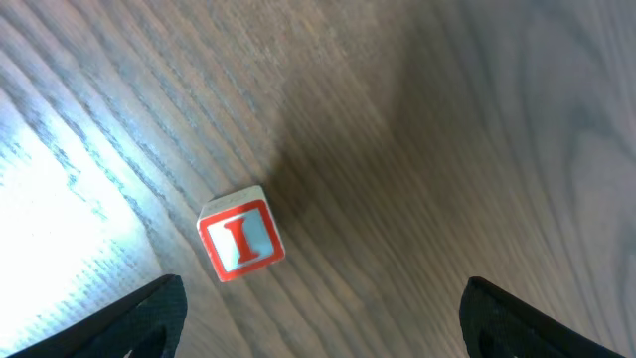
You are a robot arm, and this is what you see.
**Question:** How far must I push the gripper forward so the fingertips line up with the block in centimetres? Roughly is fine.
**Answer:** Measured along the approach axis, the fingertips are short of the block by 4 cm.

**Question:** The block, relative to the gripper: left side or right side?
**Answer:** To reach the block, the hand has to go left.

